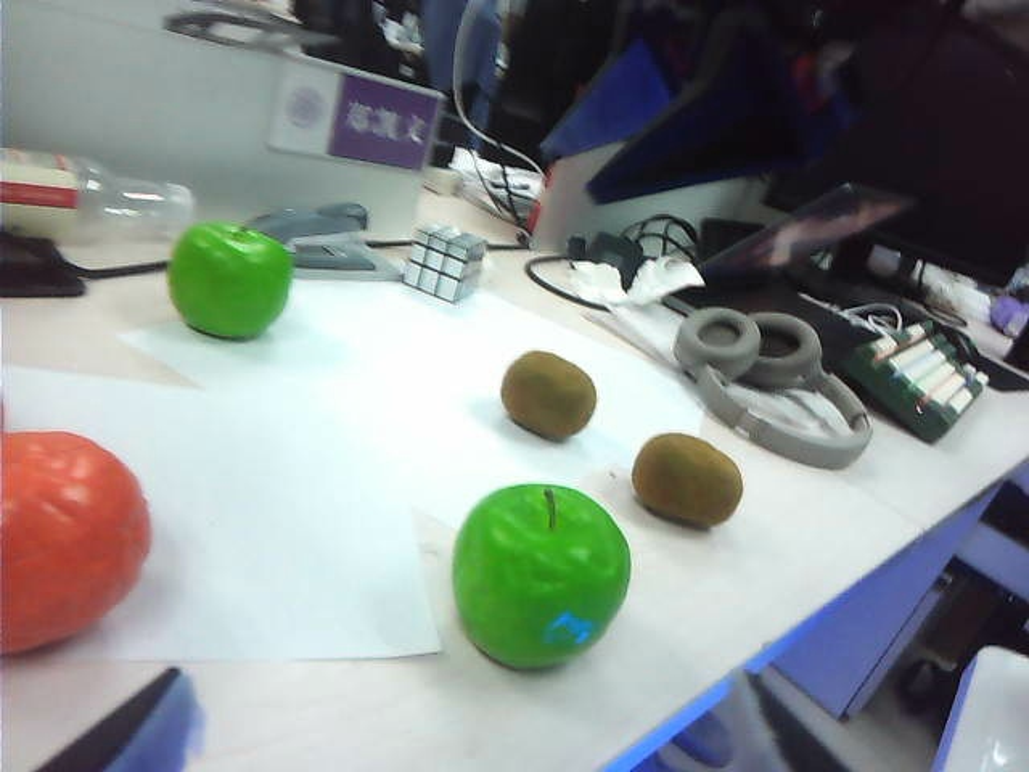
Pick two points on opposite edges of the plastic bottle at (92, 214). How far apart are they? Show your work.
Actual size ≈ 5.9 cm
Endpoints: (89, 241), (99, 166)
Size in the image = √((99 − 89)² + (241 − 166)²) = 76 px
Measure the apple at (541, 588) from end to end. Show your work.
Actual size ≈ 7.8 cm
Endpoints: (541, 484), (541, 666)
Size in the image = 666 − 484 = 182 px
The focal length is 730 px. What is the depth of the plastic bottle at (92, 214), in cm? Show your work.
Distance from the camera = focal length × actual size / size in the image = 730 × 5.9 / 76 = 56.7 cm
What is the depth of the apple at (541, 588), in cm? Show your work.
Distance from the camera = focal length × actual size / size in the image = 730 × 7.8 / 182 = 31.3 cm
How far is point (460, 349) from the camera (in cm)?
62.6
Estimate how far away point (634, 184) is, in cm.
29.0
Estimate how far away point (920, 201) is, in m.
1.259
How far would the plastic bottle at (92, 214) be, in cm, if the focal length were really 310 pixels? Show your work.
Distance from the camera = focal length × actual size / size in the image = 310 × 5.9 / 76 = 24.1 cm
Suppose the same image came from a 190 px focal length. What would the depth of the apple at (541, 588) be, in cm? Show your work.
Distance from the camera = focal length × actual size / size in the image = 190 × 7.8 / 182 = 8.1 cm
